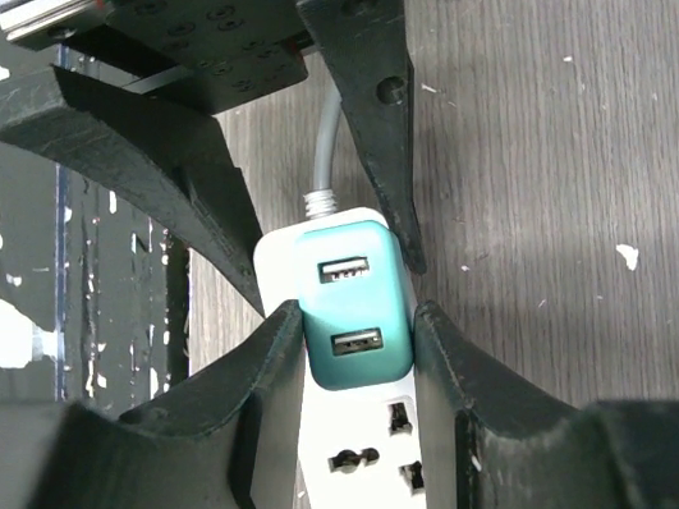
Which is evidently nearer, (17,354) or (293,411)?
(293,411)

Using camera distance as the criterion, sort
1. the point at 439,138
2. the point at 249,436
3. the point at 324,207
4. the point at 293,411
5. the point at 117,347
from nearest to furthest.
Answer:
1. the point at 249,436
2. the point at 293,411
3. the point at 324,207
4. the point at 439,138
5. the point at 117,347

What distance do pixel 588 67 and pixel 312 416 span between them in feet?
0.56

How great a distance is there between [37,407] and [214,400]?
4.5cm

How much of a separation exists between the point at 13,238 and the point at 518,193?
9.84 inches

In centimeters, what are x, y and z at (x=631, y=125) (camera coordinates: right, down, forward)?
(11.4, -5.0, 20.9)

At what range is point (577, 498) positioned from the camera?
0.04 meters

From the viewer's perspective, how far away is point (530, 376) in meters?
0.22

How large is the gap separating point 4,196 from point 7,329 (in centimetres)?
6.8

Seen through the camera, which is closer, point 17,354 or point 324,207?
point 324,207

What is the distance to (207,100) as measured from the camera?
182 mm

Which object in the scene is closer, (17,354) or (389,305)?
(389,305)

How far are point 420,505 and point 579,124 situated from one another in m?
0.15

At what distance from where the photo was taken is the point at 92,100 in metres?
0.13

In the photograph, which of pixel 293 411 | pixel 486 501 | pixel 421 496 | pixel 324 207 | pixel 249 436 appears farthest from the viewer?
pixel 324 207

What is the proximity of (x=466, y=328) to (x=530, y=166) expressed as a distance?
0.231 ft

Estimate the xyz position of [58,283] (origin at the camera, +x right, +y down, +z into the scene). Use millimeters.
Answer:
(-139, 14, 281)

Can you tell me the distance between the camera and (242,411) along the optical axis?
7.8 centimetres

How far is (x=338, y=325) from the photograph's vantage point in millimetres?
134

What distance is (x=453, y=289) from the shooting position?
0.23 metres

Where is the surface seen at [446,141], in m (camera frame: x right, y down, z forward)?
(0.046, -0.048, 0.231)

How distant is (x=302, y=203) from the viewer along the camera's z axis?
0.25 meters

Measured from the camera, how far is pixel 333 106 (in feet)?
0.73
